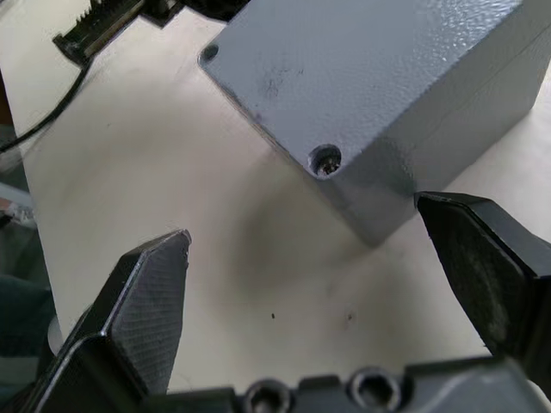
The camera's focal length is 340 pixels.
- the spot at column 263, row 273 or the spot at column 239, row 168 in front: the spot at column 263, row 273
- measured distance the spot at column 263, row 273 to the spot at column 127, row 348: 66 mm
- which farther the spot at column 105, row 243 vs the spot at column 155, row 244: the spot at column 105, row 243
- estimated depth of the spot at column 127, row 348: 63 mm
